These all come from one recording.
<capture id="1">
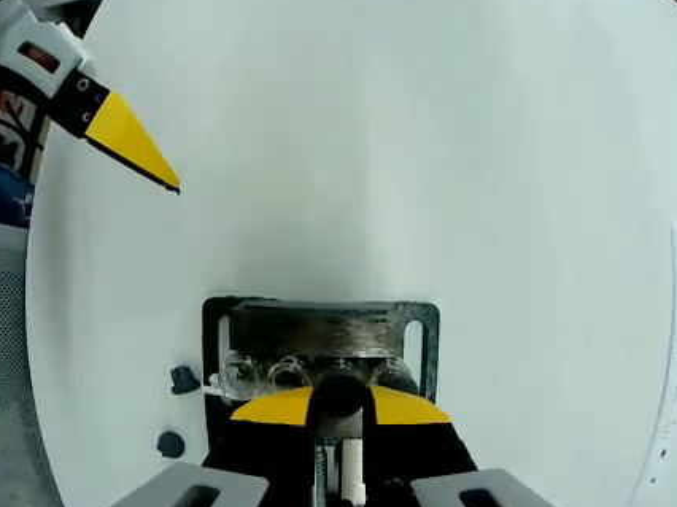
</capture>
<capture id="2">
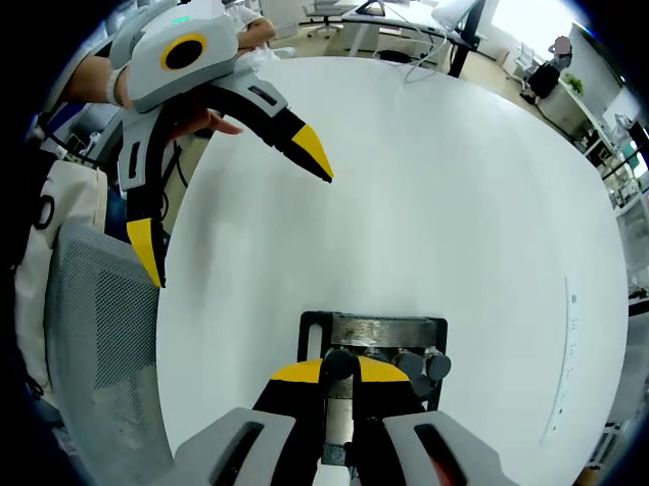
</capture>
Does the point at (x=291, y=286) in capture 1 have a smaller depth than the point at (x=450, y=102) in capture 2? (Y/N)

Y

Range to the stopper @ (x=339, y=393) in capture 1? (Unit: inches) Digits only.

4.7

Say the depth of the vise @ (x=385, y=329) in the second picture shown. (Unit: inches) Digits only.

5.5

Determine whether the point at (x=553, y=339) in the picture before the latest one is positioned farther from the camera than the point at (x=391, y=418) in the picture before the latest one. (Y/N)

Y

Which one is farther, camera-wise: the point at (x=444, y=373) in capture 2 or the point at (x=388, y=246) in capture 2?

point at (x=388, y=246) in capture 2

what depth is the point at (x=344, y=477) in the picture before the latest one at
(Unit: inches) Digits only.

6.2

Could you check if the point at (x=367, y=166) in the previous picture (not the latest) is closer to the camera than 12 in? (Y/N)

Y

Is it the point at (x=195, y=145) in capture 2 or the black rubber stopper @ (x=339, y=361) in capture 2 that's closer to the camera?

black rubber stopper @ (x=339, y=361) in capture 2

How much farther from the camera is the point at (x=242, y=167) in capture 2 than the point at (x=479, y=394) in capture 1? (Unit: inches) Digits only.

2.4

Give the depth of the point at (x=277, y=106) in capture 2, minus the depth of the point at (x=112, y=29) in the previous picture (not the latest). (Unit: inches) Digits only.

-3.0

